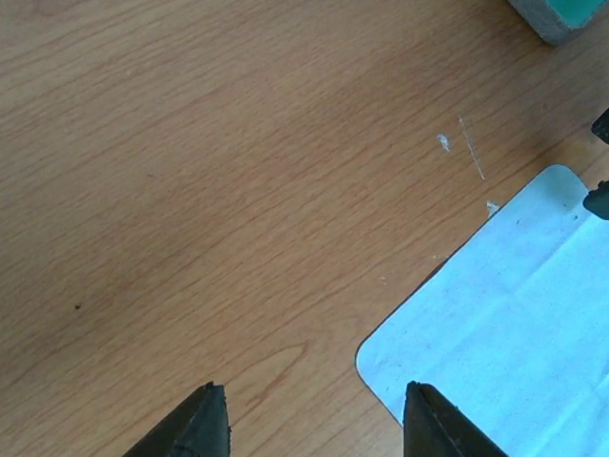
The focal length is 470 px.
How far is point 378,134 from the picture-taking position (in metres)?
0.201

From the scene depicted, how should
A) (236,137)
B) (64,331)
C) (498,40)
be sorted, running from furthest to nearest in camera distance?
(498,40) → (236,137) → (64,331)

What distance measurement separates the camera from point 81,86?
183mm

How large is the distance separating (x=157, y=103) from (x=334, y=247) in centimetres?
9.0

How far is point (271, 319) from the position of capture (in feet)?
0.594

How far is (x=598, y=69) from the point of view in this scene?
22.6 centimetres

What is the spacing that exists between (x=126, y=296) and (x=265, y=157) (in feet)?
0.246

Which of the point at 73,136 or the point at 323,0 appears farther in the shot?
the point at 323,0

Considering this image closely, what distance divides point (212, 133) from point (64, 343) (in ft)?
0.312

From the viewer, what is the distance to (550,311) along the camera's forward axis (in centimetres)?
20.1

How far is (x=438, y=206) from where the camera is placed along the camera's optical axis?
20.0 cm

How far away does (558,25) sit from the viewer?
0.685ft

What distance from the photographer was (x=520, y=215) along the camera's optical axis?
0.206 meters

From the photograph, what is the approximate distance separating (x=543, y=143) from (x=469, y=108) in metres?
0.038

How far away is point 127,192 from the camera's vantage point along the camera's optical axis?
179 mm

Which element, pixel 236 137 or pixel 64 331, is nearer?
pixel 64 331

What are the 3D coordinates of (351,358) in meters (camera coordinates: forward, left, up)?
(0.184, -0.018, -0.051)

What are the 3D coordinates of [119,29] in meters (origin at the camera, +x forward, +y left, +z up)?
(0.189, 0.074, 0.079)

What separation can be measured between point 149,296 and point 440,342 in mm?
116

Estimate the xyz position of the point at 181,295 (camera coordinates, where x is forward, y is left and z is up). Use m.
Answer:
(0.177, 0.046, -0.025)

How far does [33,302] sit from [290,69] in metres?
0.134

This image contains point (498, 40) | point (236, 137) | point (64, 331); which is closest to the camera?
point (64, 331)
